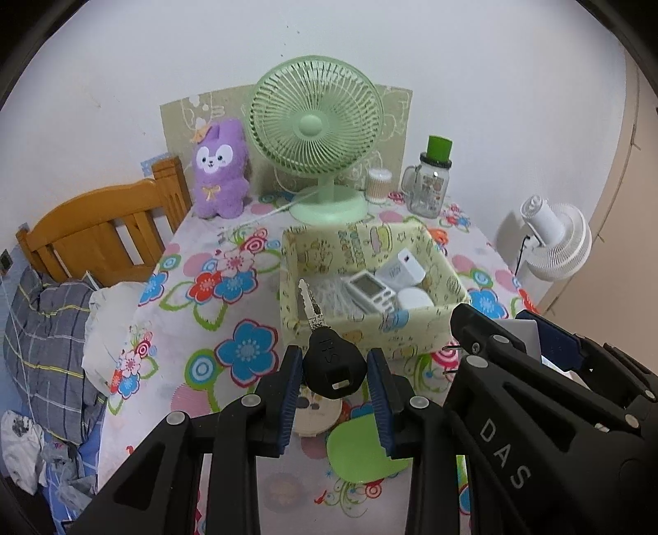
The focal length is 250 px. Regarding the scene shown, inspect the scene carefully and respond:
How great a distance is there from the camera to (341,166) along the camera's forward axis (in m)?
0.396

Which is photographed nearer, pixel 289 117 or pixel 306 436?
pixel 306 436

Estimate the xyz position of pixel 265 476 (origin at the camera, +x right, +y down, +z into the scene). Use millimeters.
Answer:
(-68, 192, 199)

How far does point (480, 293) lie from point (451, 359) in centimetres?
15.2

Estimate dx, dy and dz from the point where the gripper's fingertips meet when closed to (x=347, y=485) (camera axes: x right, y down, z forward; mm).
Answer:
(16, 163, 66)

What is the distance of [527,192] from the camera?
0.652 m

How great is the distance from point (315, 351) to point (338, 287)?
0.225 m

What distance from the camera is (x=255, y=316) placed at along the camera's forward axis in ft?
1.115

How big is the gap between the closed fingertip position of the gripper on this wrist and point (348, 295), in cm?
20.8

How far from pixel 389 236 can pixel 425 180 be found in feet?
0.803

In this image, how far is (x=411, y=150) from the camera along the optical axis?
559 mm

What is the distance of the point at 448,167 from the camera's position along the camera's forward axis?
449 millimetres

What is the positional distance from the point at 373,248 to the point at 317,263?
81mm

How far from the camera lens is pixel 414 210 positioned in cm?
54.2

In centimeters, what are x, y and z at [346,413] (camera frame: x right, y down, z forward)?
(1.6, 13.7, 25.2)

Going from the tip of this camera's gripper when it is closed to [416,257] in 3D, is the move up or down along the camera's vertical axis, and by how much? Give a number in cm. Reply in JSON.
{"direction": "up", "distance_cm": 7.9}

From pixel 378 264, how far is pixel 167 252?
0.410m

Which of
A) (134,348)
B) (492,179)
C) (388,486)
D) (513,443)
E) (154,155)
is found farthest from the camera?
(492,179)

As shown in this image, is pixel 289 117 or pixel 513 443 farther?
pixel 289 117

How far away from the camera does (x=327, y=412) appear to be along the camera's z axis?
0.797ft

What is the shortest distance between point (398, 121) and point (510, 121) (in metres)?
0.367

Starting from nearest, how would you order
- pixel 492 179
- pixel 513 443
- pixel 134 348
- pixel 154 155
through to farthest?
1. pixel 513 443
2. pixel 134 348
3. pixel 154 155
4. pixel 492 179

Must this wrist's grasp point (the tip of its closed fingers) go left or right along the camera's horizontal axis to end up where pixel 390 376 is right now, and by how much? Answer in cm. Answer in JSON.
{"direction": "right", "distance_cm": 2.4}

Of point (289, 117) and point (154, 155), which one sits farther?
point (154, 155)

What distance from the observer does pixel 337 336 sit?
0.430 ft

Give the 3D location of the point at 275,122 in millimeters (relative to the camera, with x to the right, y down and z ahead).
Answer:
(-85, -248, 315)

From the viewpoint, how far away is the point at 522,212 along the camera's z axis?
0.596 m
